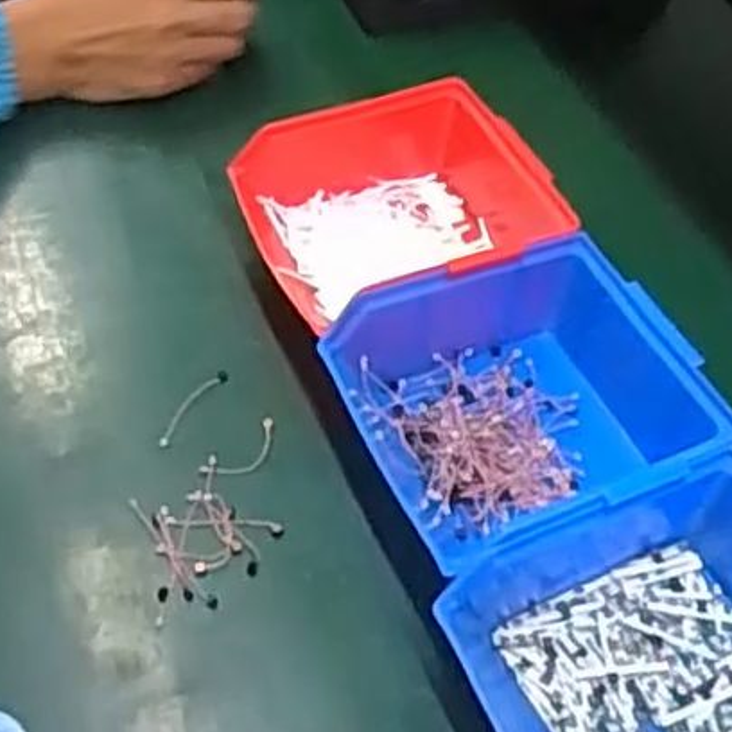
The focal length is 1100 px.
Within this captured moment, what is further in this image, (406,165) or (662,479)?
(406,165)

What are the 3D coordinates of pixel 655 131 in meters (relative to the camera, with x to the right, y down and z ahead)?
(0.235, -0.191, 0.891)

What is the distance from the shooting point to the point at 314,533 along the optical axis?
1.553 feet

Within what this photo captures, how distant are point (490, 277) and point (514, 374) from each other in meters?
0.055

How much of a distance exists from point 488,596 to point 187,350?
179 millimetres

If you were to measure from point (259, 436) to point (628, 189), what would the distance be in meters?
0.292

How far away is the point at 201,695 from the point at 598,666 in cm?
15.4

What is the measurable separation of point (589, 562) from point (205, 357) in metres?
0.194

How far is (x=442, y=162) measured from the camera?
0.608 metres

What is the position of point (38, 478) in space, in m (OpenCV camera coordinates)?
(-0.140, 0.047, 0.474)

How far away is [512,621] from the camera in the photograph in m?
0.456

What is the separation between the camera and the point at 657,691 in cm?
45.0

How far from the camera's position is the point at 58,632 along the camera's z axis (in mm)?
432

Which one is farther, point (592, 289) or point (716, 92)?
point (716, 92)

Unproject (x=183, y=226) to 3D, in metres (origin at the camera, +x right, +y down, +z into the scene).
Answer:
(-0.096, -0.074, 0.576)

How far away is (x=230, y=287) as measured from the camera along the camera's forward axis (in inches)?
21.89

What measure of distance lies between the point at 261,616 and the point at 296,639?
0.017 metres

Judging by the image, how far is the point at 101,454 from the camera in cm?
48.3

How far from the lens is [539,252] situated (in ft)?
1.641

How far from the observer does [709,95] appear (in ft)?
2.817

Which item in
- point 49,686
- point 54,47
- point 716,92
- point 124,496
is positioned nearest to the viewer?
point 49,686

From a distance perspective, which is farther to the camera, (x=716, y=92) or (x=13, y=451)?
(x=716, y=92)

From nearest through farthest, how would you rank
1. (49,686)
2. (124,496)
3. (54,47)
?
(49,686)
(124,496)
(54,47)
